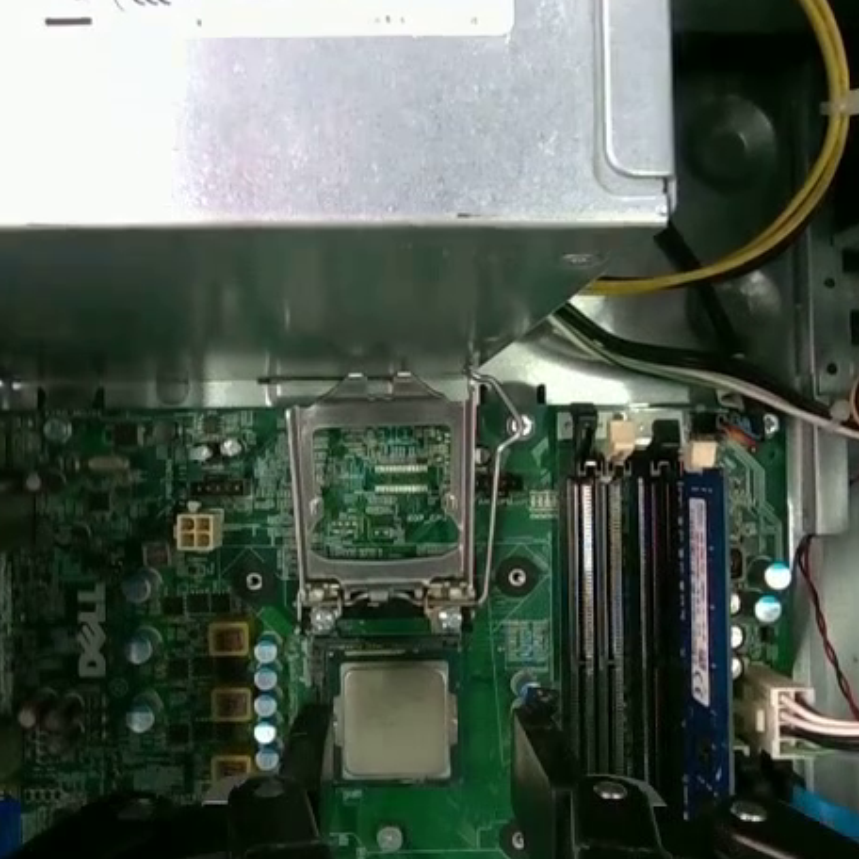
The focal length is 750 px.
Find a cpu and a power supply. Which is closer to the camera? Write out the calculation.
Cpu: at (396, 718), depth ≈ 20.7 cm
Power supply: at (215, 149), depth ≈ 7.3 cm
Compare the depths: 7.3 < 20.7
Answer: power supply
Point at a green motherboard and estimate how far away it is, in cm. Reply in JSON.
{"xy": [117, 545], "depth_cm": 21.2}
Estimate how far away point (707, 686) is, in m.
0.19
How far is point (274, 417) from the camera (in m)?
0.21
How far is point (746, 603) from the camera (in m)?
0.21
